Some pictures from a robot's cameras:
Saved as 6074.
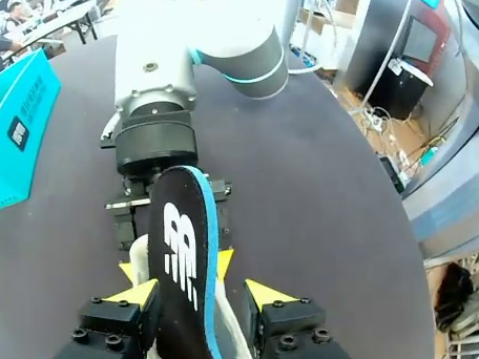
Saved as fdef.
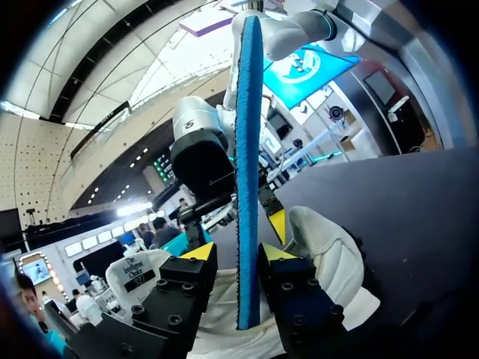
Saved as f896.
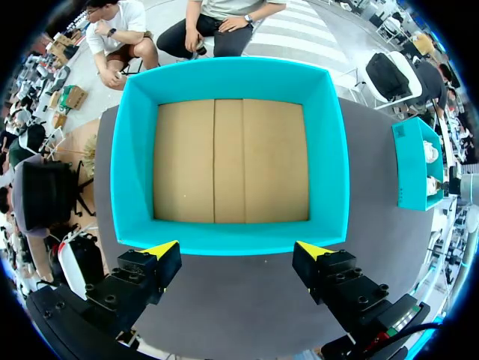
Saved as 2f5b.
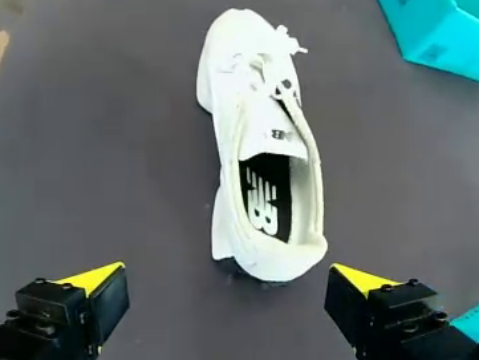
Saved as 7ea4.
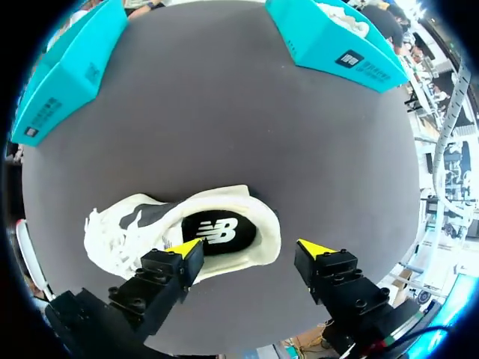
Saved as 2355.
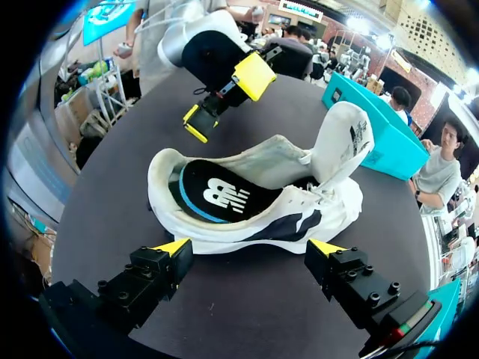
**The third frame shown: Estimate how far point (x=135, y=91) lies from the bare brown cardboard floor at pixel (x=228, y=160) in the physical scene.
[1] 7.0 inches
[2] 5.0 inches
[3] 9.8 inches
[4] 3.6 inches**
3

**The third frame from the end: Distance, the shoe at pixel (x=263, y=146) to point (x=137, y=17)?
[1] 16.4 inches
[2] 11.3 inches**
2

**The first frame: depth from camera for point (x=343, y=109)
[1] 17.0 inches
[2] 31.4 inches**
1

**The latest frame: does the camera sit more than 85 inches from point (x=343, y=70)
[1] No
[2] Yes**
2

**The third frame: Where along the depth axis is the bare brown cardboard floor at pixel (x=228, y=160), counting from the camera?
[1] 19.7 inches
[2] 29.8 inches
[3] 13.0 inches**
3

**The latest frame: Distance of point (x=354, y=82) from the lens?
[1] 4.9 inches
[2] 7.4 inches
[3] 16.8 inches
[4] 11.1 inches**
3

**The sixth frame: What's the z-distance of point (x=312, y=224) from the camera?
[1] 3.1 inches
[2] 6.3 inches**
2

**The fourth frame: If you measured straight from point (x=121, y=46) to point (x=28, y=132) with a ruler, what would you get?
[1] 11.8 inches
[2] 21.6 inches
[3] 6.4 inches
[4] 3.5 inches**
3

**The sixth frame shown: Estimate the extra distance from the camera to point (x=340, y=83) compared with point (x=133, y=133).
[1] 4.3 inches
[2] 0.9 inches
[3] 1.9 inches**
1

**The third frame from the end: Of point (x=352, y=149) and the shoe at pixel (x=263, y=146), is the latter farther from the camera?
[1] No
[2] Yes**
1

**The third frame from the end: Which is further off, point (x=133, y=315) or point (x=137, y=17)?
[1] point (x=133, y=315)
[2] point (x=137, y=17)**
2

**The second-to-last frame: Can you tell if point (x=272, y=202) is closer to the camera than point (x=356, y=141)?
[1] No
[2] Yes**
2

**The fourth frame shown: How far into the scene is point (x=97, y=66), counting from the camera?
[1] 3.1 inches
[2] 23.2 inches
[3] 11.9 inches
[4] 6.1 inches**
3

